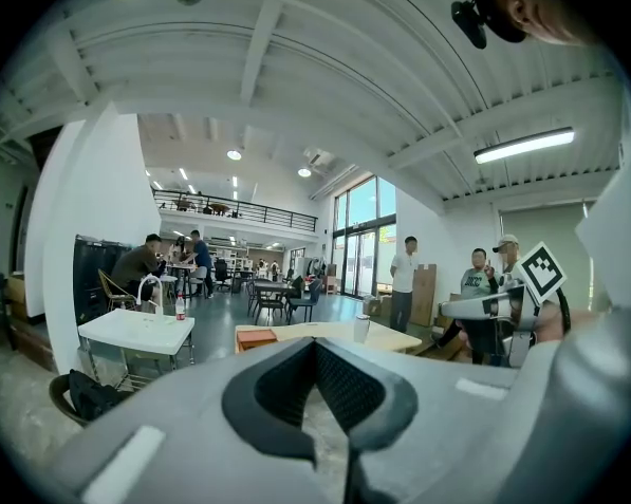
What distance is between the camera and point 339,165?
569.9 centimetres

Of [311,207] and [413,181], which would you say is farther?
[311,207]

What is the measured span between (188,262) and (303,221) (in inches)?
183.21

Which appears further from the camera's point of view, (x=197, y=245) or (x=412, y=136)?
(x=197, y=245)

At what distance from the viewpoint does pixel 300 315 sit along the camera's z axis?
120.35 inches

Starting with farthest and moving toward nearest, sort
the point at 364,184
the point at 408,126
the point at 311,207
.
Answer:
1. the point at 311,207
2. the point at 364,184
3. the point at 408,126

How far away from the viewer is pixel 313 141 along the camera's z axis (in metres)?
1.497

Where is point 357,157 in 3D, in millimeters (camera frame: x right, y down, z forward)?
(497, -1106, 1706)

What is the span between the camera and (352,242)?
5.711 metres

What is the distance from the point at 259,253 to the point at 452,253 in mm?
7387

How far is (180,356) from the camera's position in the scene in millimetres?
1081

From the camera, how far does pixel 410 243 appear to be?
2.262m

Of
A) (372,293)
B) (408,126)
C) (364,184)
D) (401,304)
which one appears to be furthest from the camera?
(364,184)

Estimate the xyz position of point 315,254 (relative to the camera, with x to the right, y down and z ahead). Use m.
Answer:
(0.002, 0.091, 6.841)

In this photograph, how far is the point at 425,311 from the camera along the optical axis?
105.70 inches

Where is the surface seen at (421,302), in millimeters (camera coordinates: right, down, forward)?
(2133, 1005, 2806)

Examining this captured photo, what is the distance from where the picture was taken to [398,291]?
2.164 meters

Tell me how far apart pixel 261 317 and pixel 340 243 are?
171.53 inches

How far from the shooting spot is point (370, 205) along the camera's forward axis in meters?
5.104

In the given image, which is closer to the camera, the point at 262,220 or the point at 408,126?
the point at 408,126

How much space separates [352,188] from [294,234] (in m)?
2.964

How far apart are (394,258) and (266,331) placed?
2073mm

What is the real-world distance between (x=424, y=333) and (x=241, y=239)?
6.859 m
